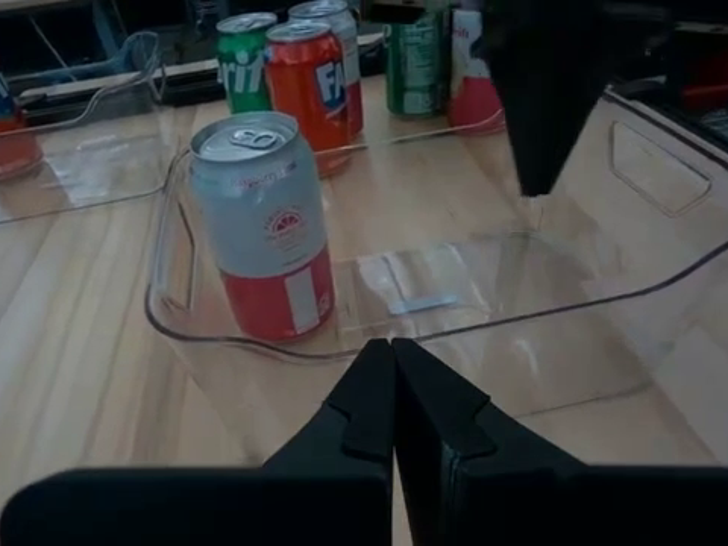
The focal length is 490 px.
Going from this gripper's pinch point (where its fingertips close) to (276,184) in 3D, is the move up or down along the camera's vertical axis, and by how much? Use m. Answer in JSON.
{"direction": "up", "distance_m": 0.062}

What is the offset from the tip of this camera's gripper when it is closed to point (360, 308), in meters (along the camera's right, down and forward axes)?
(-0.007, 0.003, 0.213)

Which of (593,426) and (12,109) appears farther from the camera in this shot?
(12,109)

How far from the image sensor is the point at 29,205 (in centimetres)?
45.7

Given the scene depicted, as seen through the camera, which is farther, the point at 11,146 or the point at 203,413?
the point at 11,146

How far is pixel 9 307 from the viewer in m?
0.35

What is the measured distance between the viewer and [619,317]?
301 mm

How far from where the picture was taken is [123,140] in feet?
1.69

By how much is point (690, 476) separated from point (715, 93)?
2078 mm

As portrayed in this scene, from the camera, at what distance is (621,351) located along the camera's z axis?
283 millimetres

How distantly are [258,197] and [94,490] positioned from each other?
20.4cm

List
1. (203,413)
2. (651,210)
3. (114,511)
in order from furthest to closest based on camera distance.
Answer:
(651,210) > (203,413) > (114,511)

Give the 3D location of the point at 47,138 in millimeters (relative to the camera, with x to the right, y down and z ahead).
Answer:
(-324, -138, 484)

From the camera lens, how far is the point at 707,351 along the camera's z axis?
27.8 centimetres

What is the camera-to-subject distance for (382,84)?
2.040 ft

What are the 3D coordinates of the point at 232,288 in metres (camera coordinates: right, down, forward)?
(-0.073, 0.009, 0.270)

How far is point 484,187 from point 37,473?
371 mm

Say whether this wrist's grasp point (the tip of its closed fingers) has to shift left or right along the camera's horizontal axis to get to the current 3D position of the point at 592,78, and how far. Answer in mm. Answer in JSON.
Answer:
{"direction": "right", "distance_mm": 92}

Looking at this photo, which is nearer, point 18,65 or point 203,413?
point 203,413

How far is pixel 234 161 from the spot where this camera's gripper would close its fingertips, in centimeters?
15.1

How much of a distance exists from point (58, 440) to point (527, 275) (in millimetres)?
302

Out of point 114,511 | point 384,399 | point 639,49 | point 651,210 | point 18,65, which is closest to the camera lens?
point 114,511

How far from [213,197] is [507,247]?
21.7 cm

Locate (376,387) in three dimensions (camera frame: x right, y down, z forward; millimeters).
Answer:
(2, 18, 79)

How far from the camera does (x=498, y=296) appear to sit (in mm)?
323

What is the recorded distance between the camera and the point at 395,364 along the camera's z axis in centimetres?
8.9

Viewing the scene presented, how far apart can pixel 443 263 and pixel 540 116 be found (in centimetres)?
14.6
